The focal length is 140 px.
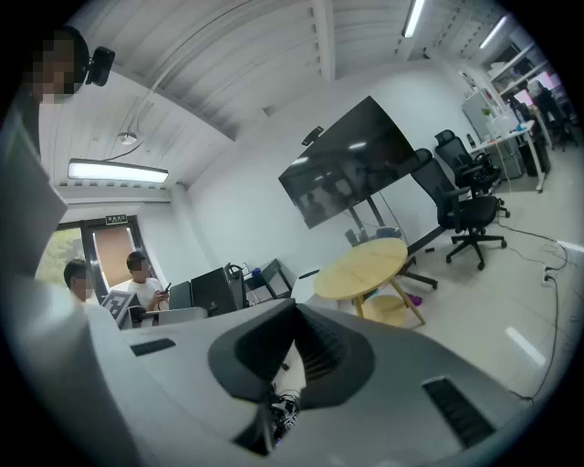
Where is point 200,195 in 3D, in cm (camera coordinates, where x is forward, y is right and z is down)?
(196.8, -152.4, -60.4)

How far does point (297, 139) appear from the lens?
153.2cm

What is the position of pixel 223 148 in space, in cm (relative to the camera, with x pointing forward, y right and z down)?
(175.9, -106.0, -127.6)

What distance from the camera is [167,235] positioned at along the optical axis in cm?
170.8

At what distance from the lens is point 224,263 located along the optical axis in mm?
2016

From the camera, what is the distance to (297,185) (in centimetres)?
134.4

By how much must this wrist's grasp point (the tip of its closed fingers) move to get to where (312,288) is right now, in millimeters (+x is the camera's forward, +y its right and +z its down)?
(1140, 190, 483)

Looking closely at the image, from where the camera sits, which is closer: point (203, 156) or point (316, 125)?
point (316, 125)

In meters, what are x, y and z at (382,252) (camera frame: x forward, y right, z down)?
(0.666, 0.485, 0.107)

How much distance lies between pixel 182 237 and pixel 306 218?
207.1 cm

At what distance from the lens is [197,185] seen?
196.4 centimetres

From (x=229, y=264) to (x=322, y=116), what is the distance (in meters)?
2.019

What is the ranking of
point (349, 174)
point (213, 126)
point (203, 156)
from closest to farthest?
point (349, 174) → point (213, 126) → point (203, 156)

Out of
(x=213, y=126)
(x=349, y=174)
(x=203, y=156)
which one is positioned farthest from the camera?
(x=203, y=156)

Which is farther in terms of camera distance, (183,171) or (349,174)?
(183,171)

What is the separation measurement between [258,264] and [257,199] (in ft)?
2.933

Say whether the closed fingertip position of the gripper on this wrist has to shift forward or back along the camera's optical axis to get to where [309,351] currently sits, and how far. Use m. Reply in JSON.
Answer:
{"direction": "back", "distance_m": 0.028}

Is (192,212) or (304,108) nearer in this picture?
(304,108)

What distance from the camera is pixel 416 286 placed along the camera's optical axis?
961mm

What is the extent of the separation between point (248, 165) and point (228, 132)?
666 mm

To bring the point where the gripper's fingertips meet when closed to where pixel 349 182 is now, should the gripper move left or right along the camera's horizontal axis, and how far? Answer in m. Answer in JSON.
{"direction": "right", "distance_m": 0.481}

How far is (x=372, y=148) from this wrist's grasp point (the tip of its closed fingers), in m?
1.194

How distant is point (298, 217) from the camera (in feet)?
5.475

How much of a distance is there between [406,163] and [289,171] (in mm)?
1038

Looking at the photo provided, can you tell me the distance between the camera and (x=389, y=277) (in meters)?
0.453

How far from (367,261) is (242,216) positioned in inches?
64.61

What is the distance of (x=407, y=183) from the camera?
134.4cm
